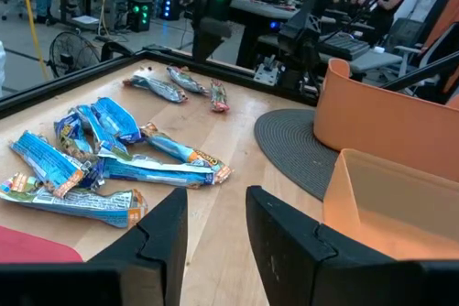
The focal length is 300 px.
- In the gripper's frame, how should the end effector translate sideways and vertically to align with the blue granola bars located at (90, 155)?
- The gripper should go 11 centimeters left and 6 centimeters down.
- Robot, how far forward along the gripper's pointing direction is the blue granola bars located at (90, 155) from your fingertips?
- 19 centimeters more.
